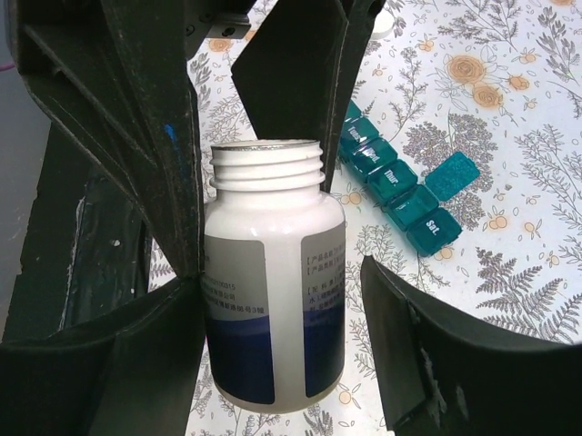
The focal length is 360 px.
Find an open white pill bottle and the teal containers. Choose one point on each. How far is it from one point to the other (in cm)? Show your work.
Open white pill bottle: pixel (273, 300), depth ≈ 10.4 cm
Teal containers: pixel (393, 177), depth ≈ 31.9 cm
Gap across the image ≈ 11.5 cm
Depth gap = 31.9 − 10.4 = 21.5 cm
Distance = √(gap across the image² + depth gap²) = √(11.5² + 21.5²) = 24.4 cm
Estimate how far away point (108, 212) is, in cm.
35.8
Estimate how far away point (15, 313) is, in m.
0.325
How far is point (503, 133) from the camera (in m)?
0.353
